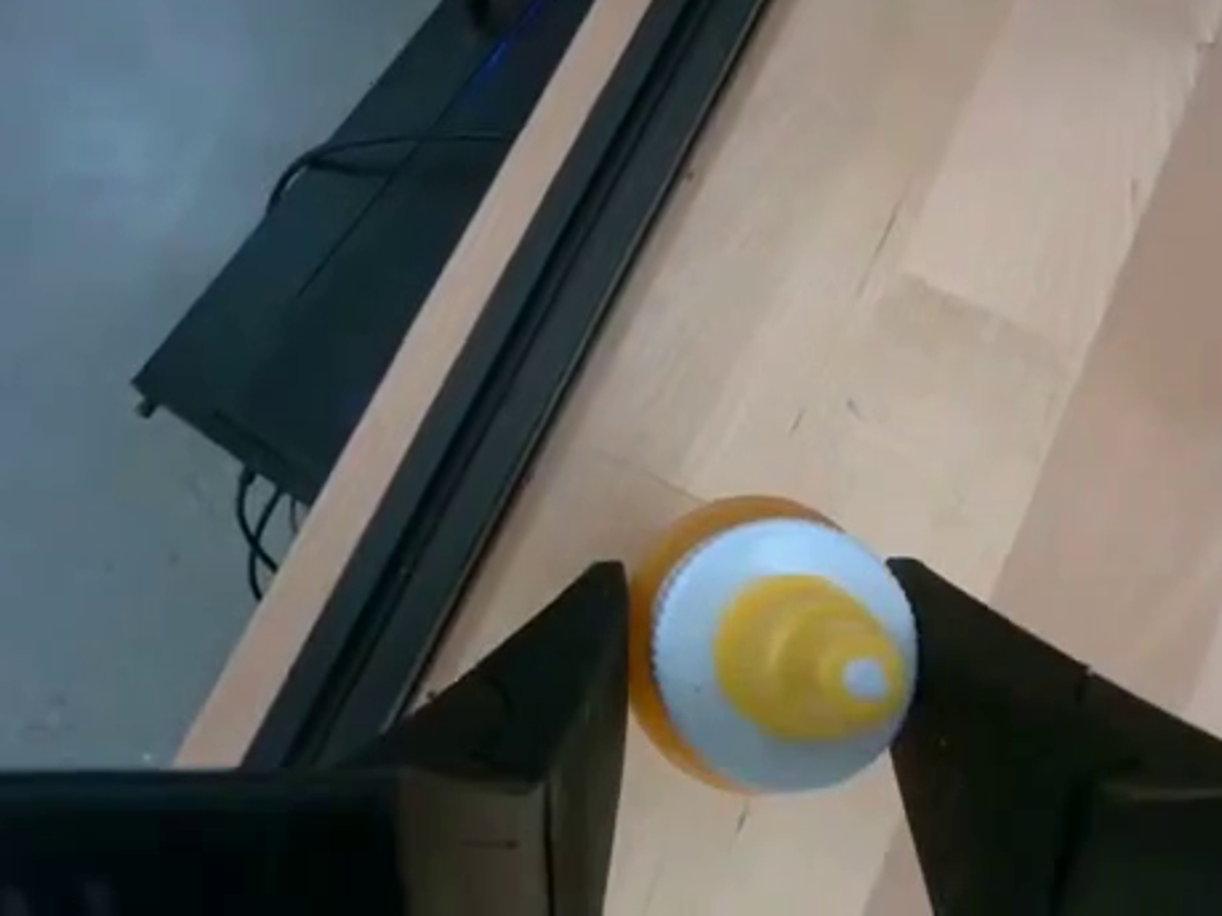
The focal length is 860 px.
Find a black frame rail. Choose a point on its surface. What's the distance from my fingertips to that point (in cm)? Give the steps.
Where the fingertips would meet: at (758, 596), depth ≈ 11.0 cm
Black frame rail: at (400, 584), depth ≈ 16.7 cm
Ahead = object depth - fingertip depth = 16.7 - 11.0 = 5.7 cm
Right of the fingertips ≈ -6.4 cm
Down from the fingertips ≈ 0.8 cm
Total distance = sqrt(ahead^2 + right^2 + down^2) = sqrt(5.7^2 + (-6.4)^2 + 0.8^2) = 8.6 cm
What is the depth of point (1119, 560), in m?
0.188
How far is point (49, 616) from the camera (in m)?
0.947
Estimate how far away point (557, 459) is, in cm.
18.4
